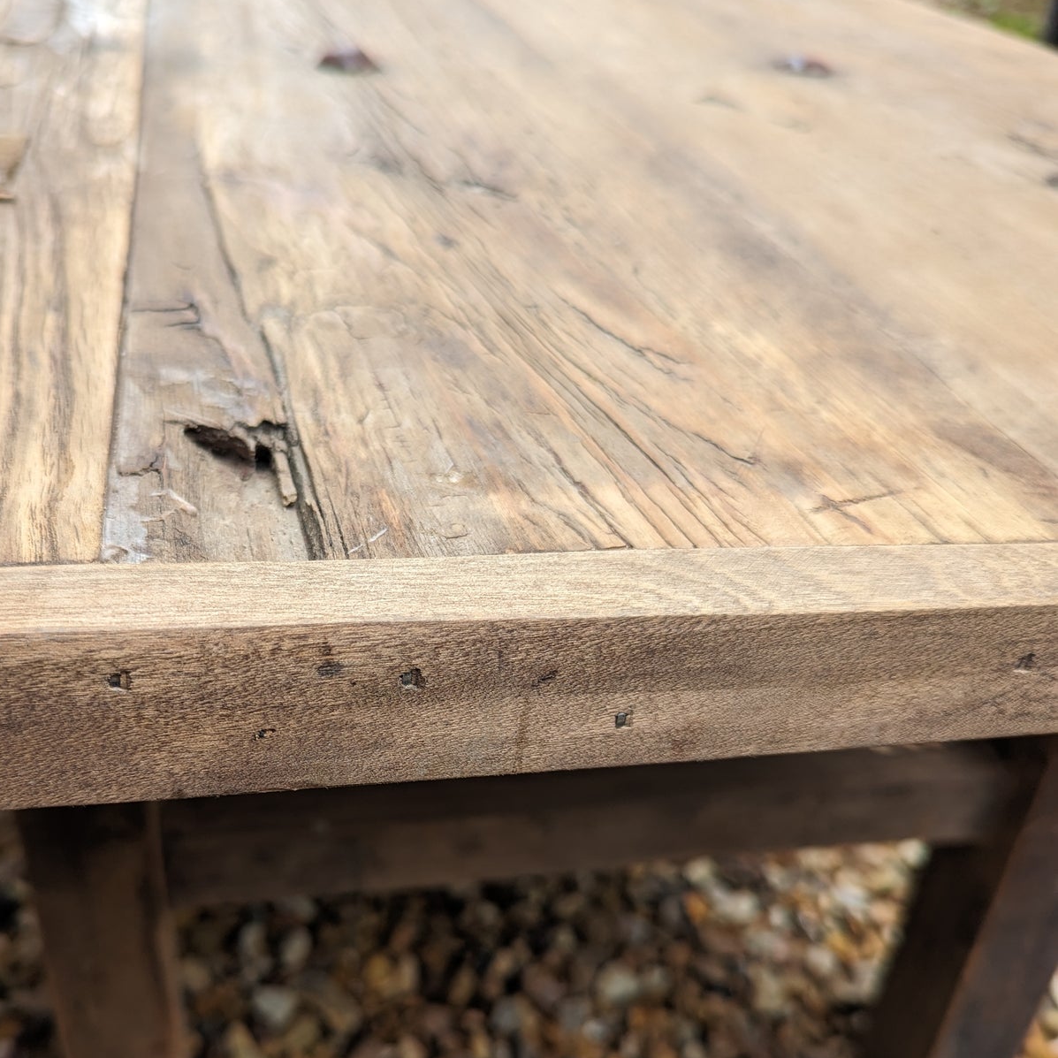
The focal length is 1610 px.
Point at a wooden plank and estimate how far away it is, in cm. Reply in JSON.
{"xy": [576, 818], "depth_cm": 96.9}
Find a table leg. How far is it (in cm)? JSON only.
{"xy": [116, 993], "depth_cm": 94.1}
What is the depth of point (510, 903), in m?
1.309
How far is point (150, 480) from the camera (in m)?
0.689
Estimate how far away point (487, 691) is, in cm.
64.4
